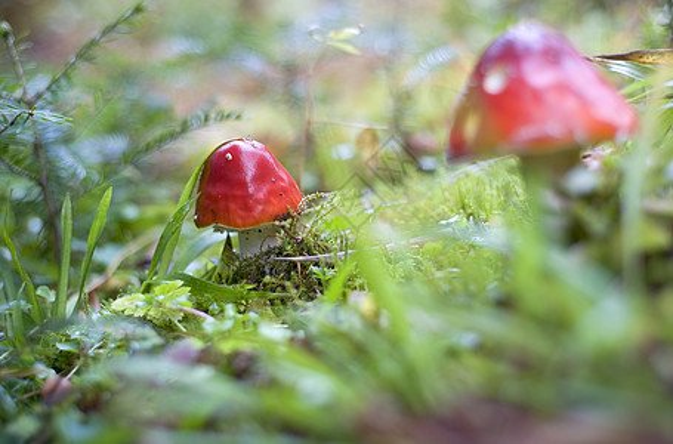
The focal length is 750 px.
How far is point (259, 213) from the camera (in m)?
0.272
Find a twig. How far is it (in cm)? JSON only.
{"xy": [48, 194], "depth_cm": 31.4}
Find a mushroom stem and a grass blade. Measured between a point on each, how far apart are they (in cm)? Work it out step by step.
Mushroom stem: pixel (258, 239), depth ≈ 29.2 cm
Grass blade: pixel (172, 230), depth ≈ 27.4 cm
Gap across the image ≈ 3.0 cm
Depth gap = 29.2 − 27.4 = 1.8 cm
Straight-line distance = √(gap across the image² + depth gap²) = √(3.0² + 1.8²) = 3.5 cm
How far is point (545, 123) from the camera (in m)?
0.190
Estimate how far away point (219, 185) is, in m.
0.272
